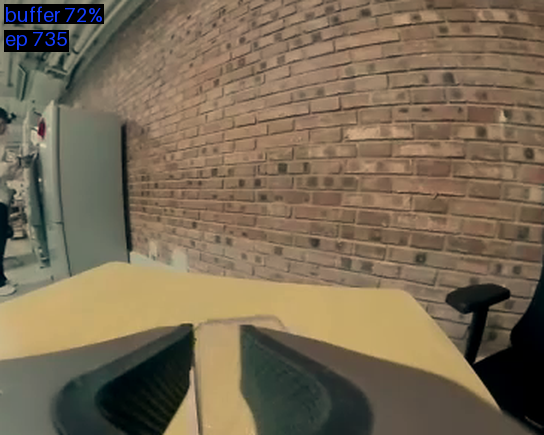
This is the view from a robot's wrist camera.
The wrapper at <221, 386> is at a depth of 17 centimetres.
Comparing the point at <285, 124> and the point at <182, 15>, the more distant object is the point at <182, 15>.
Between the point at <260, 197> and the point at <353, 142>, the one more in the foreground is the point at <353, 142>.
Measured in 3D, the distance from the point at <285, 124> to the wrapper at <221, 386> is 93 centimetres.
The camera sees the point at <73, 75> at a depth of 204 centimetres.
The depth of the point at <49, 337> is 17 centimetres.
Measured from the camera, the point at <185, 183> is 123 centimetres away.
